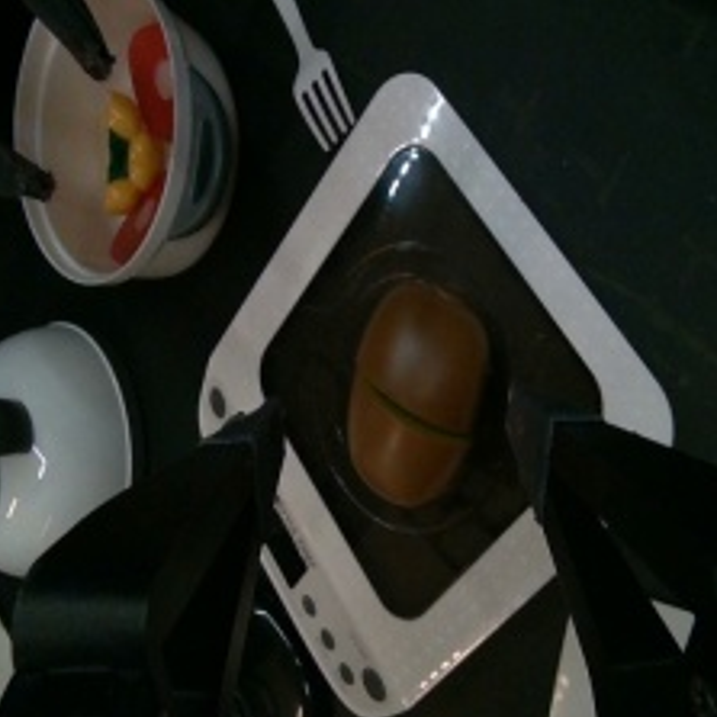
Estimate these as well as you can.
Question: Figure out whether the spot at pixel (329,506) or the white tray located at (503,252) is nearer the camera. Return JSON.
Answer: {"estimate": "white tray located at (503,252)"}

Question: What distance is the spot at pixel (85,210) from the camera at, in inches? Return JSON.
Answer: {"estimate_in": 11.6}

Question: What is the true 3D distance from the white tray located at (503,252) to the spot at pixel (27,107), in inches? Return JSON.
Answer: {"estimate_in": 10.7}

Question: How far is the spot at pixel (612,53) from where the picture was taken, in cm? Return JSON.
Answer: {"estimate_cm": 21.1}

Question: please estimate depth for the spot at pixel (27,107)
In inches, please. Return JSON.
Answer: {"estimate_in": 11.4}

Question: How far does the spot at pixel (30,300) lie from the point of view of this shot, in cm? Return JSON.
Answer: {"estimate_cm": 37.9}

